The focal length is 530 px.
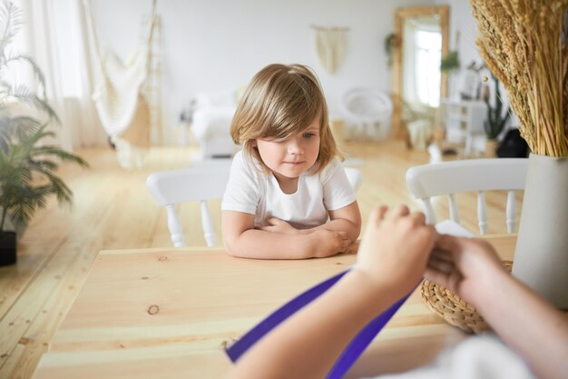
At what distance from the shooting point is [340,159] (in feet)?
3.85

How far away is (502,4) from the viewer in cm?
58

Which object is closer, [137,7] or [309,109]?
[309,109]

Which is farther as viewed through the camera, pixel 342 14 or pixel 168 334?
pixel 342 14

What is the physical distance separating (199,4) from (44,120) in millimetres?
3088

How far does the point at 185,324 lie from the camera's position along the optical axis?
0.66 metres

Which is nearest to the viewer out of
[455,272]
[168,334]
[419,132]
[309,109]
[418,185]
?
[455,272]

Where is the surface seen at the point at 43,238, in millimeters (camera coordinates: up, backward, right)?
(-292, -3141, -1435)

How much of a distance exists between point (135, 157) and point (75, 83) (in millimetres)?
2399

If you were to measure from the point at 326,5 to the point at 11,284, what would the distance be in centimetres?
636

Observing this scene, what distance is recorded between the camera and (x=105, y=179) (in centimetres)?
494

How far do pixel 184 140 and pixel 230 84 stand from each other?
1031mm

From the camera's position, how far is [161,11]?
7.18 metres

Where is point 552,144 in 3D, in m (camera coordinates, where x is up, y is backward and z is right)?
(0.05, -0.63, 0.32)

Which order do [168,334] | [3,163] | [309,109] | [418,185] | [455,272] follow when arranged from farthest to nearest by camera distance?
[3,163]
[418,185]
[309,109]
[168,334]
[455,272]

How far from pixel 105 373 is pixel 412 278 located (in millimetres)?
329

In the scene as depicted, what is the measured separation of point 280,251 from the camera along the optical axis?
897mm

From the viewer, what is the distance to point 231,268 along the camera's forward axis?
2.81 ft

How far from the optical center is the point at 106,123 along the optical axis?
4953 millimetres

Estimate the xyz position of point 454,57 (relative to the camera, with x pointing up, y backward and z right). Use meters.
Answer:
(1.76, -7.05, 2.28)

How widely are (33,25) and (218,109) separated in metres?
2.04

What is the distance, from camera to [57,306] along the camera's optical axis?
87.0 inches
